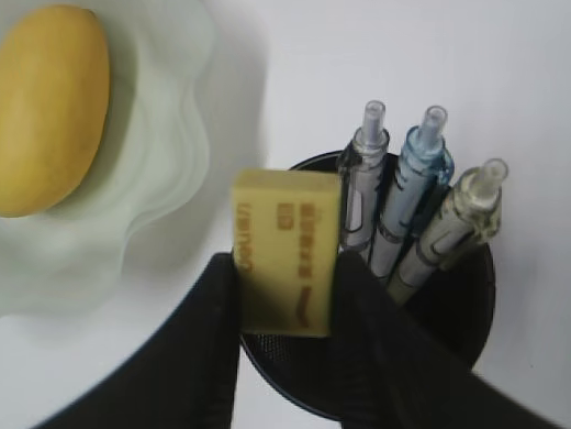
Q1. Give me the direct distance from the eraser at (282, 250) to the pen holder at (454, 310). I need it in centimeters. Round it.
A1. approx. 10cm

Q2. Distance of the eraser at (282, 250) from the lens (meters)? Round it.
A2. approx. 0.11m

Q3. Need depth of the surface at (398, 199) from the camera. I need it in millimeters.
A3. approx. 166mm

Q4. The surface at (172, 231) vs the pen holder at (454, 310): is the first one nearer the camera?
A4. no

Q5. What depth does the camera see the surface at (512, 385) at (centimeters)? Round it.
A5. approx. 23cm

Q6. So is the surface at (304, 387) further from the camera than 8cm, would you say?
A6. yes

